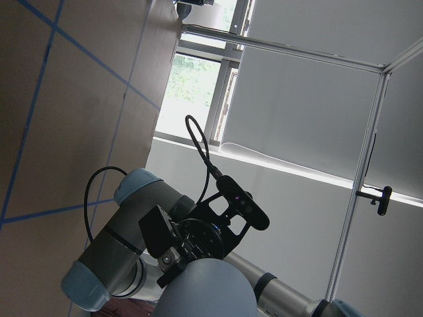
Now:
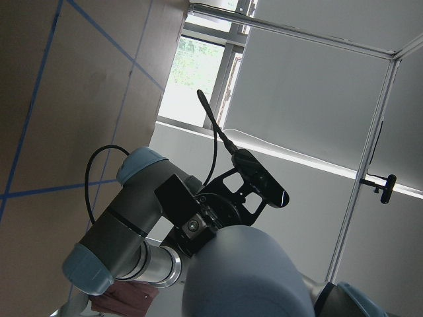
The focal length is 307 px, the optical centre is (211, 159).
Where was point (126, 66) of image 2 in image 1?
[120, 89]
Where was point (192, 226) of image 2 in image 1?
[166, 259]
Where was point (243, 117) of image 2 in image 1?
[241, 131]
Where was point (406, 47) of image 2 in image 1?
[395, 61]
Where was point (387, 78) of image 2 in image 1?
[378, 91]
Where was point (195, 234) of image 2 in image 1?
[168, 266]
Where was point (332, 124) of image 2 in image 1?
[329, 135]
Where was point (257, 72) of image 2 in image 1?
[253, 86]
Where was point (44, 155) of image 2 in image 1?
[39, 180]
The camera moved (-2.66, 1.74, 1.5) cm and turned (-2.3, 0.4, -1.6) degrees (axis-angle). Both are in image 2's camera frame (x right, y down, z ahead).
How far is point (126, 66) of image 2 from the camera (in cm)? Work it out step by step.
Match in image 1: (120, 89)
Lens distortion: small
Corrected for the turn = (120, 89) rotated by (2.3, -0.4, 1.6) degrees = (119, 73)
Shift in x = 119 - 126 = -7 px, too small to triangulate
Depth: about 92.2 cm
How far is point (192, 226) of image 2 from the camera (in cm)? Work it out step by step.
Match in image 1: (166, 259)
Lens distortion: small
Corrected for the turn = (166, 259) rotated by (2.3, -0.4, 1.6) degrees = (162, 244)
Shift in x = 162 - 192 = -30 px
Pixels from centre = 162 - 211 = -49 px
Depth = (focal length * move right - pixels from centre * move ahead) / shift = (307 * (-2.66) - (-49) * 1.5) / (-30) = (-816.62 - (-73.5)) / (-30) = -743.12 / (-30) = 24.8 cm
